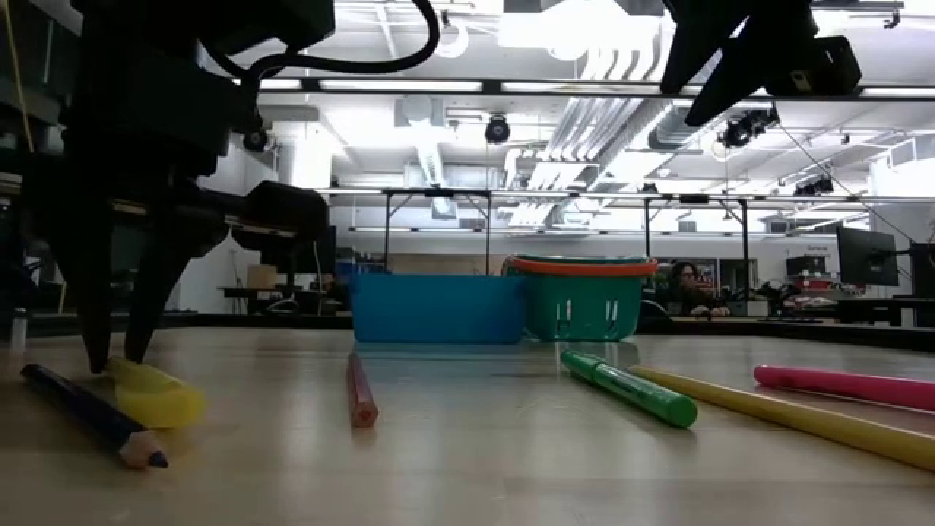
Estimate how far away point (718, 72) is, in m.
0.303
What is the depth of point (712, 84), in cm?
30.0
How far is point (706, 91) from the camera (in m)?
0.300
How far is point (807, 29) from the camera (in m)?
0.292
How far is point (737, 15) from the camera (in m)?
0.256
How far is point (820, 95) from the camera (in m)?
0.322
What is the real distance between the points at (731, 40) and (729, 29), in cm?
6.3
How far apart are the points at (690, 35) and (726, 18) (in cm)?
2.1
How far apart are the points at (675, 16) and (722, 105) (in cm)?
10.7
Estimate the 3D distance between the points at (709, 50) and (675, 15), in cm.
11.0
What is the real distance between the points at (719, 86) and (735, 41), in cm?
4.1
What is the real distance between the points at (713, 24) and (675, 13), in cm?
10.7
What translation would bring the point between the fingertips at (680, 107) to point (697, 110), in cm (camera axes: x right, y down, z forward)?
1.4, 0.0, 0.7
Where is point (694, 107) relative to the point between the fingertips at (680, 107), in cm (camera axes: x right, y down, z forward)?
1.3, -0.3, 0.9
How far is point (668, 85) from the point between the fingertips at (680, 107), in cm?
1.8
